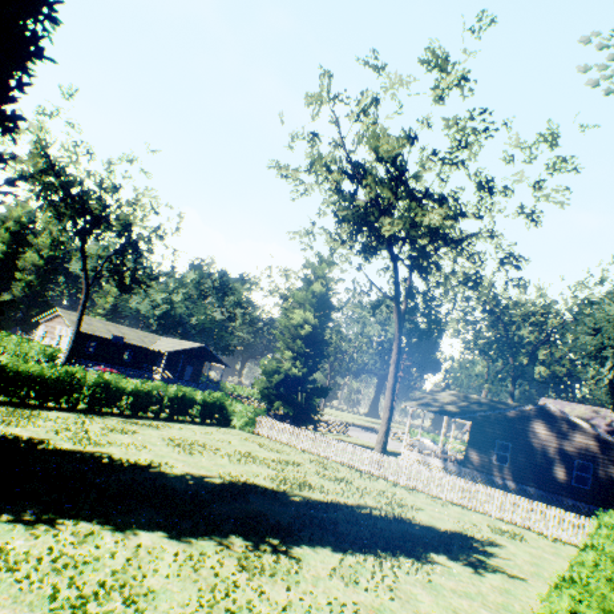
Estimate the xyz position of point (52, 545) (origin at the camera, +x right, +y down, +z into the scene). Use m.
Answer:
(-4.72, 4.51, 8.35)

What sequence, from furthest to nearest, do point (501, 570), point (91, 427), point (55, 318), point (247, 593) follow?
point (55, 318) > point (91, 427) > point (501, 570) > point (247, 593)

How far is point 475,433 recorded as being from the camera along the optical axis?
29.4 m

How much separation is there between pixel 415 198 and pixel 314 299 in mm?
16421

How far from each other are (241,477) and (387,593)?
29.6 ft

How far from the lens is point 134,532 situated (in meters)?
9.83

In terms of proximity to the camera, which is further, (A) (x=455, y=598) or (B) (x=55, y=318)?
(B) (x=55, y=318)

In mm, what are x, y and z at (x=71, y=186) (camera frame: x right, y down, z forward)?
(-21018, -10734, 41840)

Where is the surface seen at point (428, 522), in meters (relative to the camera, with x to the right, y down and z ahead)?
(4.82, 8.52, 15.88)

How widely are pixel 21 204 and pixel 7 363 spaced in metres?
73.1

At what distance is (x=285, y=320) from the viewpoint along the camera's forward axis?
130 ft

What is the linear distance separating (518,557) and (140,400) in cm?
2222

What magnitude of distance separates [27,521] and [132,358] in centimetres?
5607

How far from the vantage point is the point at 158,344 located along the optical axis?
64387 mm

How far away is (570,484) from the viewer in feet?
81.1

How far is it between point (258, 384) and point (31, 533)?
93.3 feet

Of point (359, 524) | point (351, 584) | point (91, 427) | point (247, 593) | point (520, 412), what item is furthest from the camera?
point (520, 412)

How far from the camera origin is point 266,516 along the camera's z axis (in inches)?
502

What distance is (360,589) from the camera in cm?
901

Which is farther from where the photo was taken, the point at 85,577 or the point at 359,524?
the point at 359,524

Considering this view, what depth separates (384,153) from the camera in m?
21.9

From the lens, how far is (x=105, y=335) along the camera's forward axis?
58.5 m

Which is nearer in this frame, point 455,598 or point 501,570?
point 455,598
